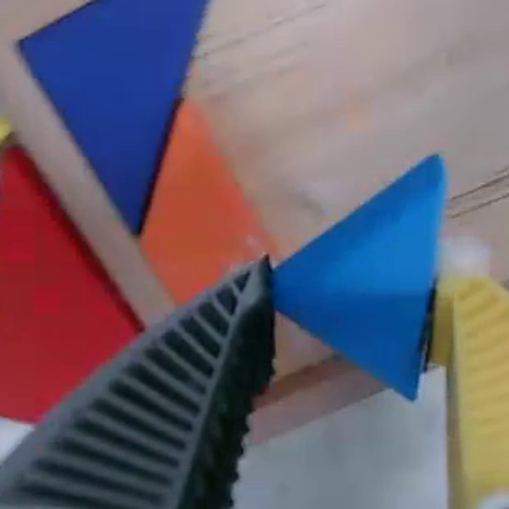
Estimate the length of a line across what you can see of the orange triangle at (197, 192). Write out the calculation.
Physical size ≈ 2.4 cm
Opposite edges: (145, 222), (234, 173)
Size in the image = √((234 - 145)² + (222 - 173)²) = 102 px
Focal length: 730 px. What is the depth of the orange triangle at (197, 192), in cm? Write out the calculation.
Distance = focal length · physical size / size in the image = 730 · 2.4 / 102 = 17.2 cm
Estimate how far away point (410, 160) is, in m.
0.171
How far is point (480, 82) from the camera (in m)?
0.166
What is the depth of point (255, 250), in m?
0.173
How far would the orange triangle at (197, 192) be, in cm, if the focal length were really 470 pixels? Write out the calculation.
Distance = focal length · physical size / size in the image = 470 · 2.4 / 102 = 11.1 cm
